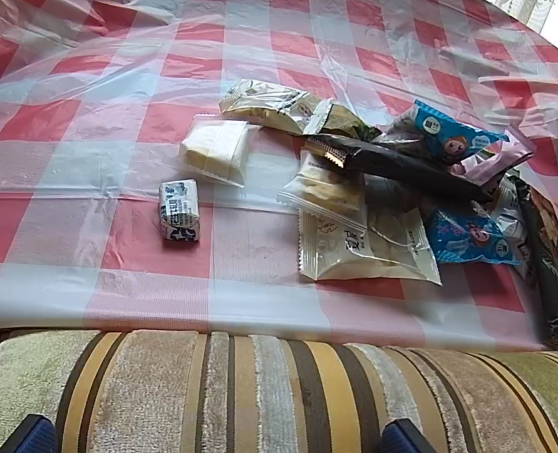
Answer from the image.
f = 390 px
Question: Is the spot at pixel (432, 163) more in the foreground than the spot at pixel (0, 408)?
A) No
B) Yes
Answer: A

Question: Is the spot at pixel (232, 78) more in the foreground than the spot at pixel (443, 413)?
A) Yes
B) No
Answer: B

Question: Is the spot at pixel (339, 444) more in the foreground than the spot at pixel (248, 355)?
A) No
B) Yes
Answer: B

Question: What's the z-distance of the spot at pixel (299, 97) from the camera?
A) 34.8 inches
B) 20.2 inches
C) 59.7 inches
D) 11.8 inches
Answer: D

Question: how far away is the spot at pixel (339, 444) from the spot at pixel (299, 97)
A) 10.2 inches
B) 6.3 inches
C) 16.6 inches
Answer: A

